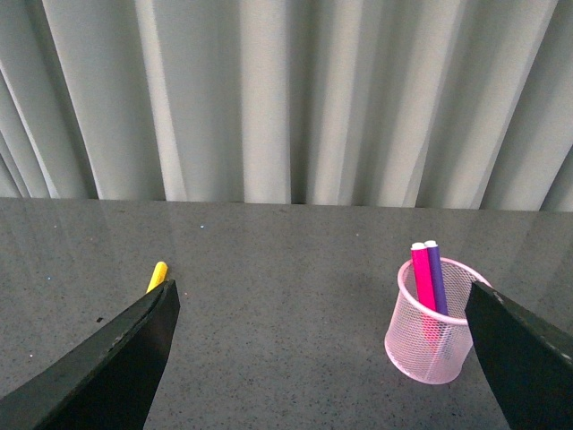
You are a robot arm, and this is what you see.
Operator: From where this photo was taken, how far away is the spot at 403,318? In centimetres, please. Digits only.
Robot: 33.9
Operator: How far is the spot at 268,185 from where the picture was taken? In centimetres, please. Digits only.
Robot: 64.2
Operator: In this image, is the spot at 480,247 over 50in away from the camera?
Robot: No
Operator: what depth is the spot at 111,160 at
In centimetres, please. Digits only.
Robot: 61.1
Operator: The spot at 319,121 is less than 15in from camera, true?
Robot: No
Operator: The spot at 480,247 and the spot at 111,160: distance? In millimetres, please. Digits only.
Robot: 630
